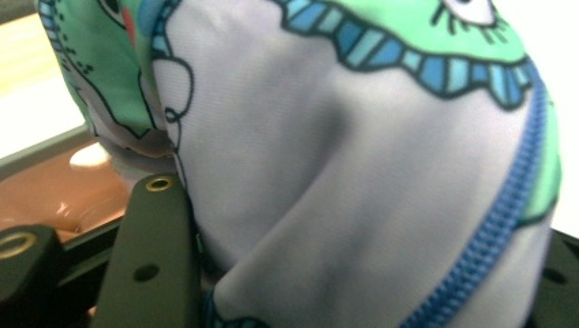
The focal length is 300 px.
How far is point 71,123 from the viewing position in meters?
0.248

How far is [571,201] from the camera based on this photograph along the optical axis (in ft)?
0.858

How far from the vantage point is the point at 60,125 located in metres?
0.245

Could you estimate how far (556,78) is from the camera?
311 millimetres

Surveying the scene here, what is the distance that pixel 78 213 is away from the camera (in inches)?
7.99

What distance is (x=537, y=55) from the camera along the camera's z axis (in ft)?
1.052

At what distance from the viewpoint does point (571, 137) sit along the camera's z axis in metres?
0.286

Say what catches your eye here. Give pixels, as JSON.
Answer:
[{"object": "pouch fabric", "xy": [342, 171]}]
